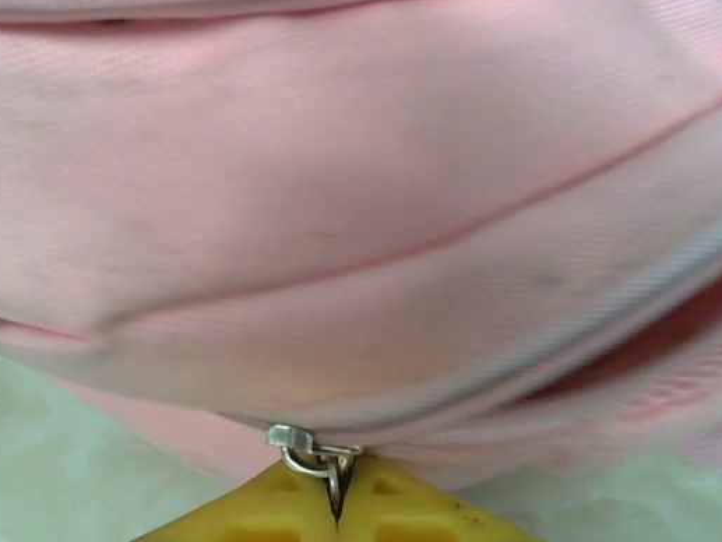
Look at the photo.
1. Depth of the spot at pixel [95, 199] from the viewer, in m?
0.080 metres
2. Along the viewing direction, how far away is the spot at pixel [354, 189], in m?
0.083 metres
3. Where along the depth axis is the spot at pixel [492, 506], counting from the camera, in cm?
15.0 centimetres
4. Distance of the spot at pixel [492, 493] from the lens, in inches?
5.9 inches
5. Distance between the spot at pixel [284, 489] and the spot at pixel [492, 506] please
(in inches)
3.6 inches
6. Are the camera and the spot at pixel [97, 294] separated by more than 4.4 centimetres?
yes
